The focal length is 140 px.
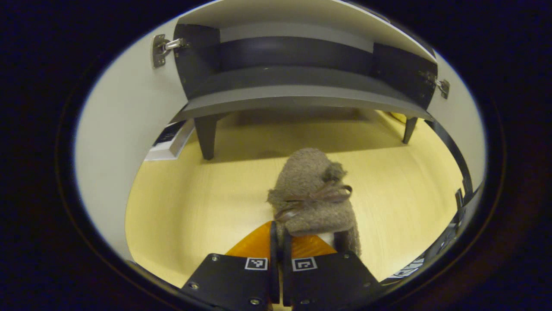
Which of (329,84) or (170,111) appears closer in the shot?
(170,111)

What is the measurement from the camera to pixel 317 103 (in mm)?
141

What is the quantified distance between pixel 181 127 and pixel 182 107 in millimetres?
175

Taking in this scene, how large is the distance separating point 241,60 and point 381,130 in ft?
1.414

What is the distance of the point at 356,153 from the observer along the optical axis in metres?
0.235

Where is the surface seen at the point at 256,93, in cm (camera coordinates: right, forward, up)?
(-2.1, 14.0, 7.9)

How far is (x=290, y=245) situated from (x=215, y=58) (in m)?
0.400

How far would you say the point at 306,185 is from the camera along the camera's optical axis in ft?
0.393

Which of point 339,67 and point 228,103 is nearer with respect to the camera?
point 228,103

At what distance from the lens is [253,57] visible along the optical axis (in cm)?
27.7

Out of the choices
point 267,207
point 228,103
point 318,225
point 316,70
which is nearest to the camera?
point 318,225

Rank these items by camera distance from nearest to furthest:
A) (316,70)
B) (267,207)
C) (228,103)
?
(228,103)
(267,207)
(316,70)

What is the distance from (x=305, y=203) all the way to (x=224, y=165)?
16.8 centimetres

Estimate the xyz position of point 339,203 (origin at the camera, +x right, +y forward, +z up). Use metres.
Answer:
(0.054, 0.102, -0.046)

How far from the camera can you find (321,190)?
11.3 centimetres

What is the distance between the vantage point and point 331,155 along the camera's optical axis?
23.5 centimetres

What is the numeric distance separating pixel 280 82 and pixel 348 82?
0.431 feet

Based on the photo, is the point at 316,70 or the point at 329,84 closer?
the point at 329,84

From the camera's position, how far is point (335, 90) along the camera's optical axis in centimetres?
15.2

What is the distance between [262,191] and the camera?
195 millimetres

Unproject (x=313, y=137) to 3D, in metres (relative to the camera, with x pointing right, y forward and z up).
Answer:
(0.075, 0.268, 0.043)

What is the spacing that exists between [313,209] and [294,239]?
0.107 feet

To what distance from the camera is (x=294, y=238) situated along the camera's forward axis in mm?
92
